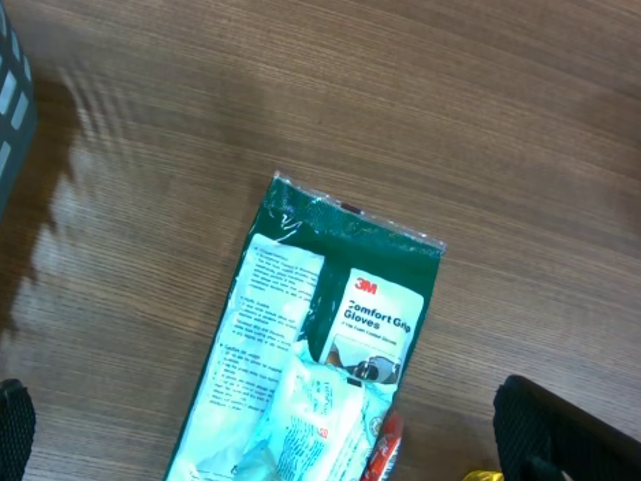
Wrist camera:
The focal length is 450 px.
What's the lateral misalignment of the green glove package at (328,298) relative to the jaws in cm? A rough figure will do.
Answer:
4 cm to the right
Tell me whether the jaws would still fall short of the green glove package at (328,298) once pushed 9 cm along their axis.
Answer:
Yes
